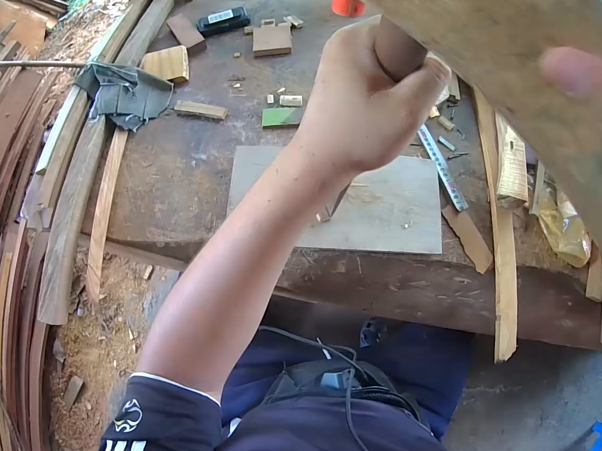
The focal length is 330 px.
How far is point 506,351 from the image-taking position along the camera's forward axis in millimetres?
405

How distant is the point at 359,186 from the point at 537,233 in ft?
1.13

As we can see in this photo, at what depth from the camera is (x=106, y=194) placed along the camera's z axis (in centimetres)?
46.7

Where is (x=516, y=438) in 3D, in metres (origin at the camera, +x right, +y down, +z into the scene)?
(0.910, 0.880, 0.957)

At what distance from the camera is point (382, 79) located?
0.562ft

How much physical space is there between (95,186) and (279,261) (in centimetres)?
42.9

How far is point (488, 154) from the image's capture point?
1.654ft

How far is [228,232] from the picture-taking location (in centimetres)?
23.2

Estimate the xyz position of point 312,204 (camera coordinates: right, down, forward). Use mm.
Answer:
(7, -14, 213)

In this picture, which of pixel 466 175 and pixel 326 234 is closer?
pixel 326 234

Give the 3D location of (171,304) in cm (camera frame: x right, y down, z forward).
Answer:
(-10.7, 6.3, 25.0)

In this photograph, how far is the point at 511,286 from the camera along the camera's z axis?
0.43 meters

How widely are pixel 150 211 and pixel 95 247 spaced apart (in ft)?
0.35

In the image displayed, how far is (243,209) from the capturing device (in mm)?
230

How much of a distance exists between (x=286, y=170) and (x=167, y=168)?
1.176 ft

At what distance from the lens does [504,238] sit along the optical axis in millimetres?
460

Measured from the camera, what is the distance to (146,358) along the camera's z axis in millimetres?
253

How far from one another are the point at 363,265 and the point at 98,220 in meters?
0.42

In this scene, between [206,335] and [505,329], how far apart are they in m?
0.43
